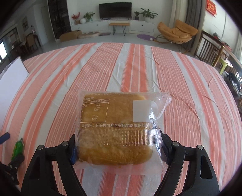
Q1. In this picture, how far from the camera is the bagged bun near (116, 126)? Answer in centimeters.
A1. about 8.3 centimeters

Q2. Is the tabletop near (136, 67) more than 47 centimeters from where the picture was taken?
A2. no

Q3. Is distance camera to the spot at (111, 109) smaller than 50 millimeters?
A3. no

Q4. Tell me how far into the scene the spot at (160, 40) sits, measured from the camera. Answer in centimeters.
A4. about 164.5 centimeters

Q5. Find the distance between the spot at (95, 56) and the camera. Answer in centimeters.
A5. about 26.1 centimeters

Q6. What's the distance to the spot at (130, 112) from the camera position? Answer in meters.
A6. about 0.092 meters

